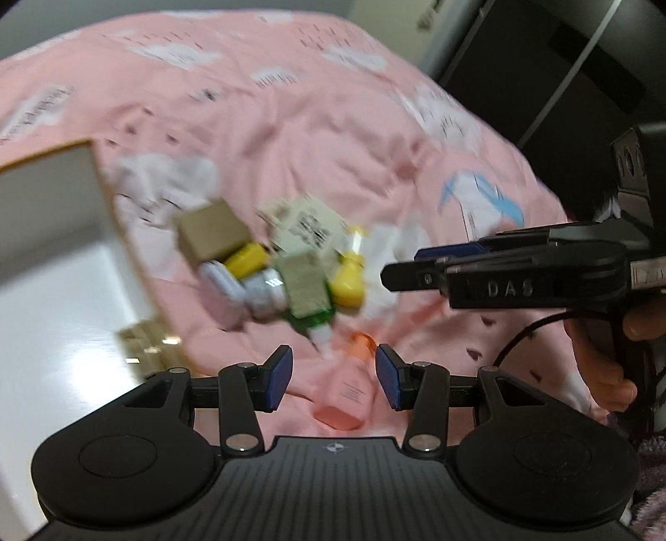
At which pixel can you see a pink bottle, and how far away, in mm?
[348,386], 253 mm

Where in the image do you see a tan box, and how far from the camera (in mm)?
(212, 233), 279 mm

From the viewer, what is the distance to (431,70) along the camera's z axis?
1.792 m

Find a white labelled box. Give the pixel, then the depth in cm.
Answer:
(311, 226), 32.2 cm

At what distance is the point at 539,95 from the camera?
4.421ft

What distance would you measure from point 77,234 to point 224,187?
17.7 centimetres

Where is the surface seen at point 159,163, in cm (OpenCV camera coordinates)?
(-20.3, -13.3, 30.0)

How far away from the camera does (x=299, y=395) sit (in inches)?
10.09

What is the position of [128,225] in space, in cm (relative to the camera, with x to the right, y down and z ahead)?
(-22.9, -5.9, 28.6)

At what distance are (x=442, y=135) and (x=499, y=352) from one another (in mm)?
409

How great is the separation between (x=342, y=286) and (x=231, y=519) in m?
0.275

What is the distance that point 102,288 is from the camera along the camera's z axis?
0.776 ft

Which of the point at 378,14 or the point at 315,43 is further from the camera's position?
the point at 378,14

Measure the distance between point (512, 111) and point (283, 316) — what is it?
2039 millimetres

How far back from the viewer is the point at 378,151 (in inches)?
14.52

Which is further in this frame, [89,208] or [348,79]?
[348,79]

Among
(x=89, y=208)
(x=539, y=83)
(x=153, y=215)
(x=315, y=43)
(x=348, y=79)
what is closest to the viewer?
(x=89, y=208)

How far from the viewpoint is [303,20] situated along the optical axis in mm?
816

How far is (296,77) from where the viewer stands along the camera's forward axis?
0.592m

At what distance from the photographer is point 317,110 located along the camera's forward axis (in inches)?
15.26

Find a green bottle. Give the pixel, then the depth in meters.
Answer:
[310,318], 0.294 meters

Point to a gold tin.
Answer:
[145, 337]
